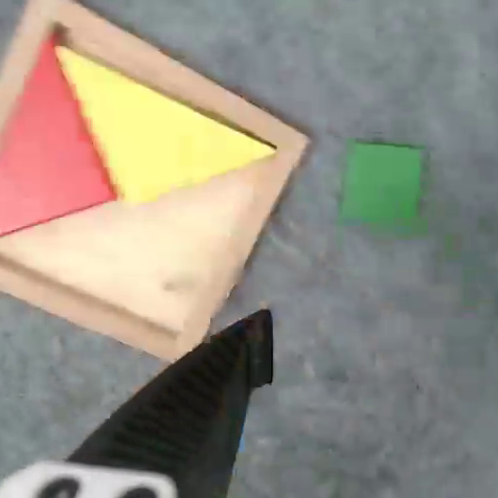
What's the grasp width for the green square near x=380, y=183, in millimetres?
40 mm wide.

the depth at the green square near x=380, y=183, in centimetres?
Roughly 22.5 cm.

